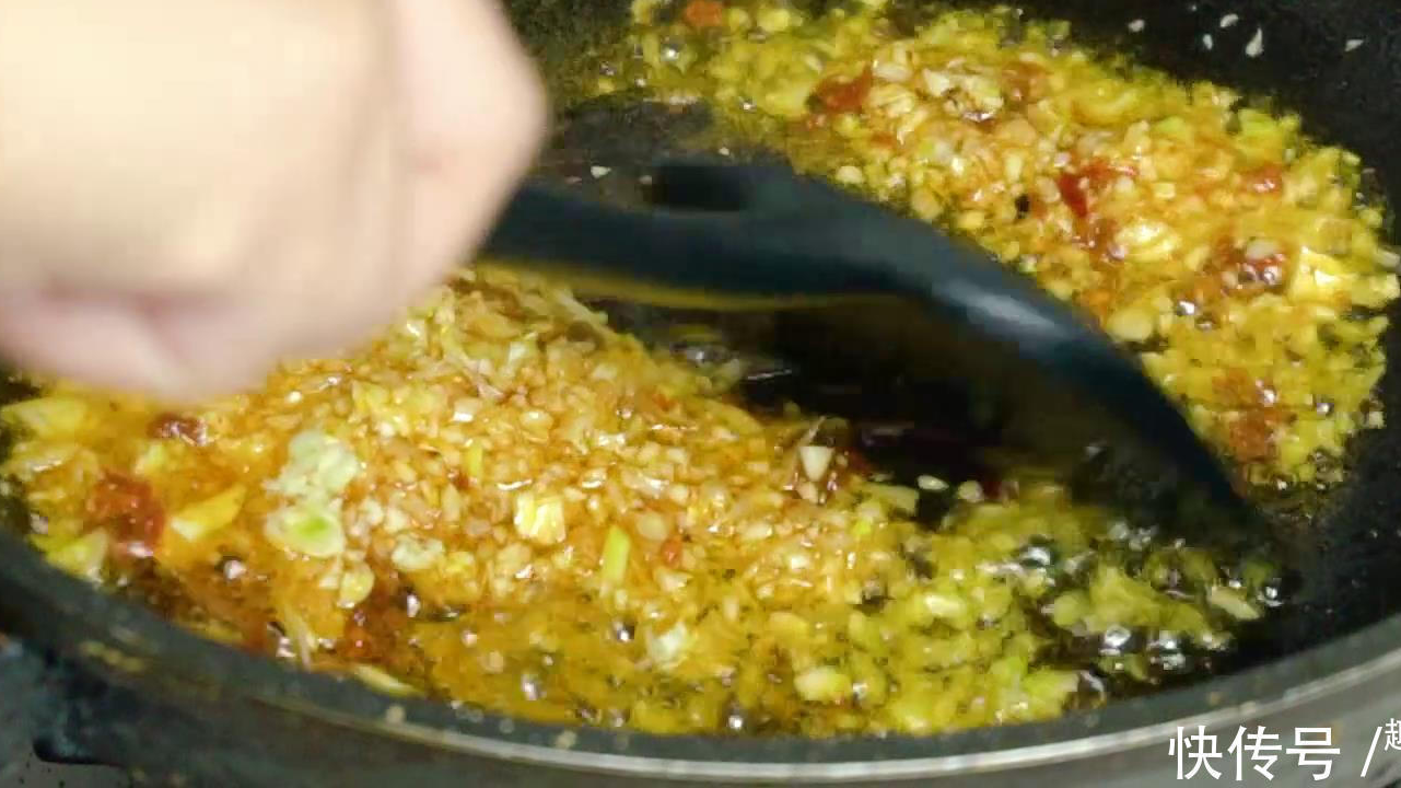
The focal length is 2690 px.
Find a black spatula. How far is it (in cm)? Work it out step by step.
Pixel: (850, 301)
Edges: (522, 187), (1247, 509)
Apparent size = sqrt((1247 - 522)^2 + (509 - 187)^2) = 793 px
Actual size: about 13.0 cm
Distance = focal length * actual size / apparent size = 2690 * 13.0 / 793 = 44.1 cm
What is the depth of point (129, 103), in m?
0.264
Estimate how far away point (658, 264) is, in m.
0.443
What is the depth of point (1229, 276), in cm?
48.0
